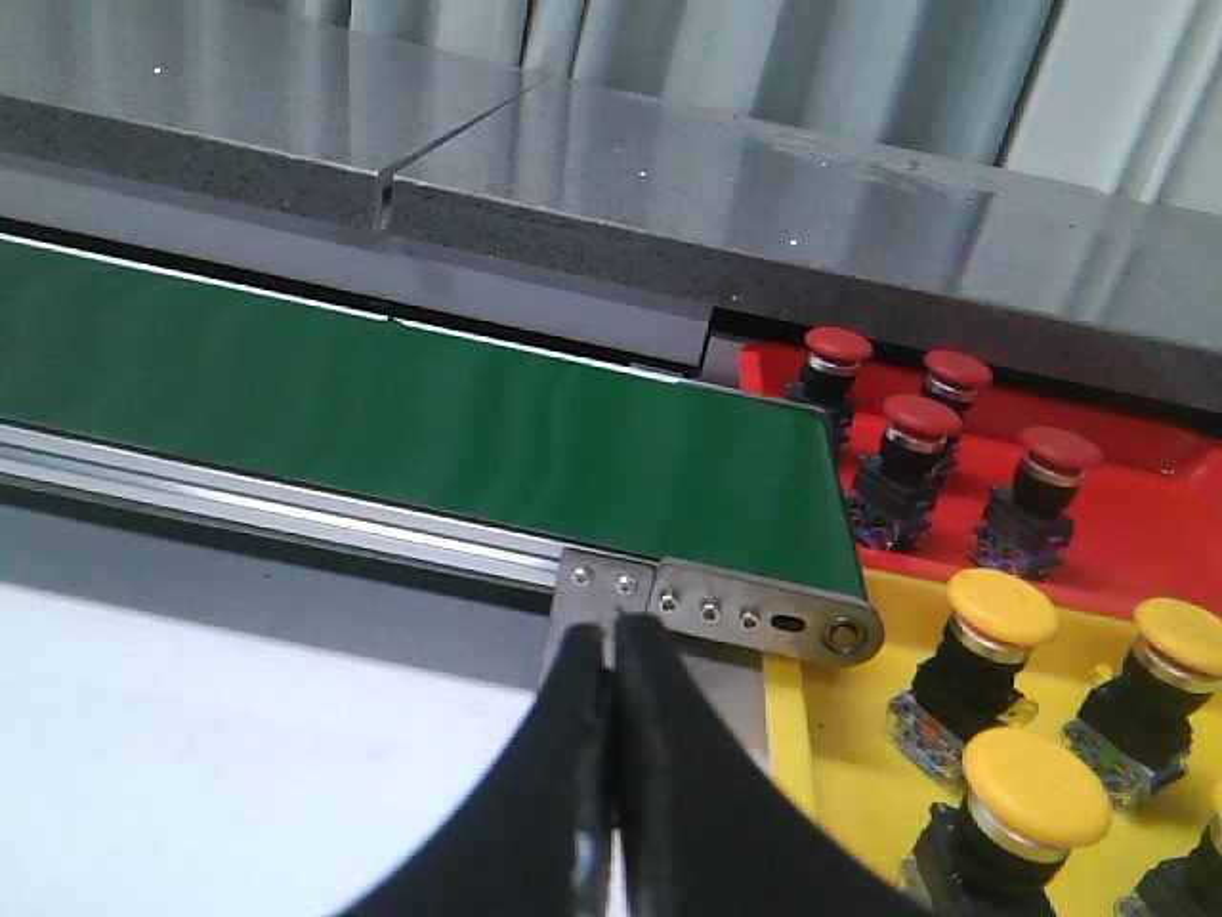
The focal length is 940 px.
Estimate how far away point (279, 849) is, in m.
0.283
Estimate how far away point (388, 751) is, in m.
0.321
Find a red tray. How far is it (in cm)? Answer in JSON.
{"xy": [1148, 511], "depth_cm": 58.3}
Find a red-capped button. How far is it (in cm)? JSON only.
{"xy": [1058, 449], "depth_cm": 45.1}
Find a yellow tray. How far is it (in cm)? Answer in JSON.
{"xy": [837, 765], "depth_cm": 35.1}
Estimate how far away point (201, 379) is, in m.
0.377
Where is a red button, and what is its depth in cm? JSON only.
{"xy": [837, 344], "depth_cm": 52.5}
